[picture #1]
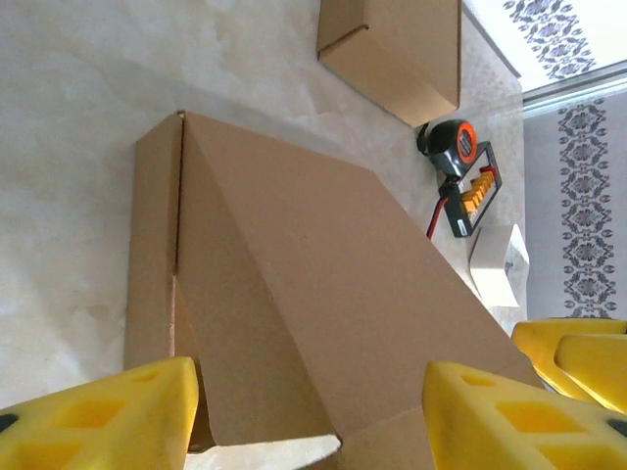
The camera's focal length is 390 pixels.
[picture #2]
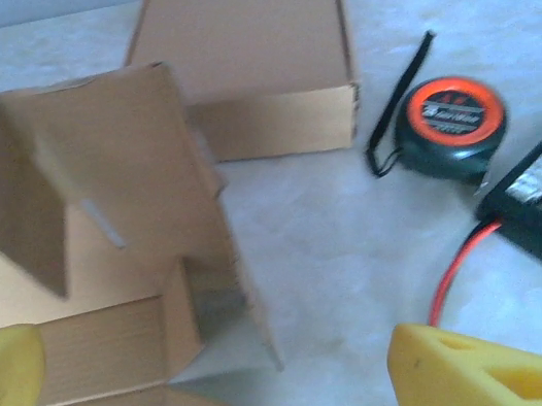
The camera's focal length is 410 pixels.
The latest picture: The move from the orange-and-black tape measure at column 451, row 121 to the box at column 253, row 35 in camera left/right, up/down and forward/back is 10.1 centimeters left, 6.5 centimeters up and 5.0 centimeters forward.
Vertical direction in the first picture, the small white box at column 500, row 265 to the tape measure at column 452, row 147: up.
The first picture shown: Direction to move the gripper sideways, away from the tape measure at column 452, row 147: left.
